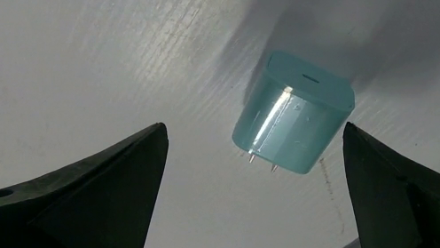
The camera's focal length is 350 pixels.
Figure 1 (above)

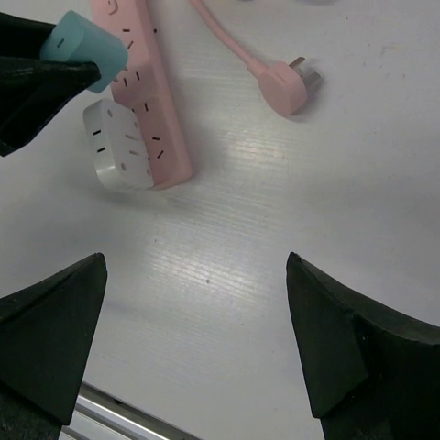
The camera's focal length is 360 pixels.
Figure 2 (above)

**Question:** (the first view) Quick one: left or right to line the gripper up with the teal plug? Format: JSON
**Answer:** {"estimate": "right"}

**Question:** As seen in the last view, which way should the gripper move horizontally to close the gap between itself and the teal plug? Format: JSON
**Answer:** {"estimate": "left"}

